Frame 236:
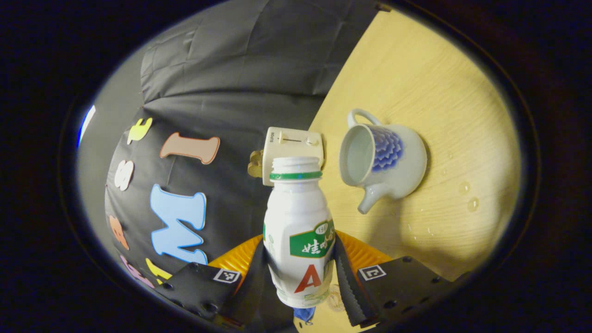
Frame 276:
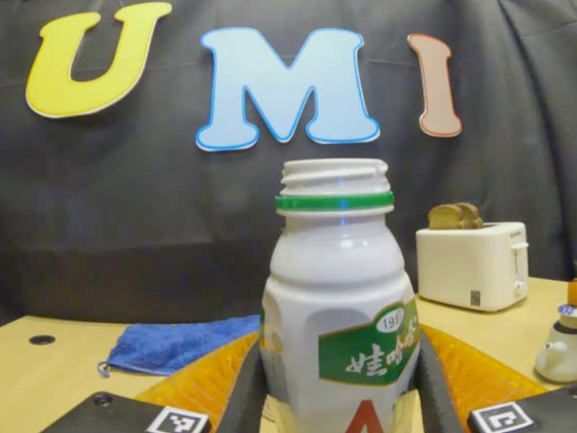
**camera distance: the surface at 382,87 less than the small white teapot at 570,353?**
No

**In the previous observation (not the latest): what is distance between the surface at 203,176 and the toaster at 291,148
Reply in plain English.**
Straight-line distance, the surface at 203,176 to the toaster at 291,148: 40.6 cm.

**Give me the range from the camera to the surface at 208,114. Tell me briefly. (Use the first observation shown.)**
The surface at 208,114 is at a depth of 64.6 cm.

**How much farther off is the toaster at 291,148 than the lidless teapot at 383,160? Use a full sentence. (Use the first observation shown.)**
The toaster at 291,148 is farther from the camera than the lidless teapot at 383,160 by 29.3 cm.

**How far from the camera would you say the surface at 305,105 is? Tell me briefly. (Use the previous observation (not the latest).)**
The surface at 305,105 sits 76.4 cm from the camera.

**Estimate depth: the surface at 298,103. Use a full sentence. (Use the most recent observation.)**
The camera sees the surface at 298,103 at a depth of 64.8 cm.

